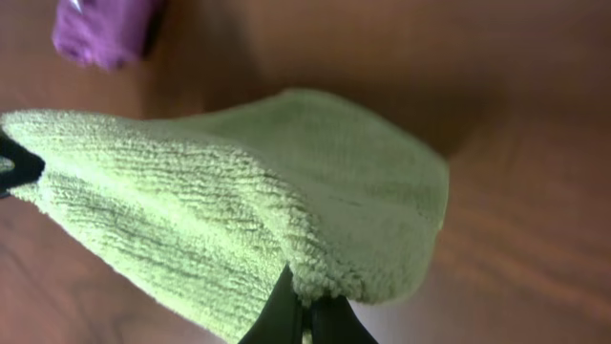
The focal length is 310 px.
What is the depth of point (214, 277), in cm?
13.2
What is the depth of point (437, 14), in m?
0.263
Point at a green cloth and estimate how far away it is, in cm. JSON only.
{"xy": [204, 199], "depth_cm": 12.5}
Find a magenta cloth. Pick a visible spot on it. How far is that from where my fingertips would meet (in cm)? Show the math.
Where the fingertips would meet: pixel (301, 284), depth ≈ 9.5 cm
Magenta cloth: pixel (100, 30), depth ≈ 39.1 cm
Ahead = object depth - fingertip depth = 39.1 - 9.5 = 29.6 cm
Right of the fingertips ≈ -25.7 cm
Down from the fingertips ≈ -21.4 cm
Distance = √(ahead² + right² + down²) = √(29.6² + (-25.7)² + (-21.4)²) = 44.7 cm
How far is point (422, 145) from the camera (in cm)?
25.9
